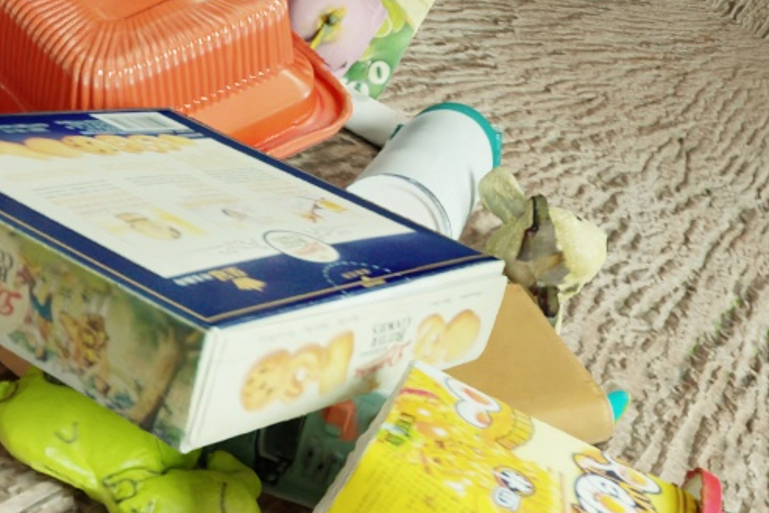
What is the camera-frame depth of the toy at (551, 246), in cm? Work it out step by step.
Edges: (480, 182), (596, 275)
True size across the view ≈ 8.3 cm
Size in pixels = sqrt((596 - 480)^2 + (275 - 182)^2) = 149 px
Focal length ≈ 1430 px
Depth = focal length * true size / size in pixels = 1430 * 8.3 / 149 = 79.7 cm
